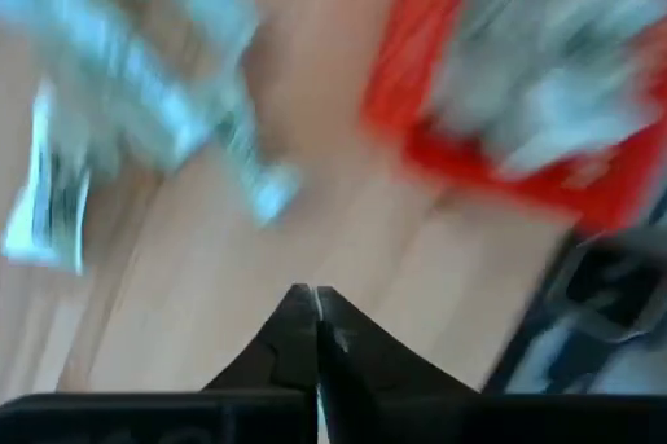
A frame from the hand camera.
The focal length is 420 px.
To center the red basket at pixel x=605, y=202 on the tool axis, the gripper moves 0.116 m to the right and 0.013 m up.
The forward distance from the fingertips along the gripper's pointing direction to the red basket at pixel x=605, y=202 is 0.059 m.
